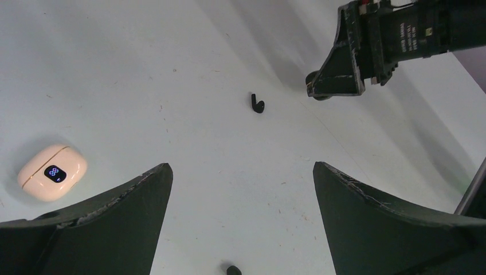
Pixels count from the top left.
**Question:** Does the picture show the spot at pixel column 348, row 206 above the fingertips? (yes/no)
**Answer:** No.

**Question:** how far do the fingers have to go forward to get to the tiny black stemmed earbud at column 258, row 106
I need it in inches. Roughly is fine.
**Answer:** Approximately 7 in.

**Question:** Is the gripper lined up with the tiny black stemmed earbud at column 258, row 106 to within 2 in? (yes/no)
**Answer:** No.

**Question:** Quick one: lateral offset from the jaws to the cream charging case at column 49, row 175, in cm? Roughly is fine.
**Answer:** 19 cm to the left.

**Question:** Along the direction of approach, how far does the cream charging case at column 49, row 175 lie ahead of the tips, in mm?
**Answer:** Approximately 42 mm.

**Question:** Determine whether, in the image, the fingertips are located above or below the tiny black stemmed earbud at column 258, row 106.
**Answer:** Below.

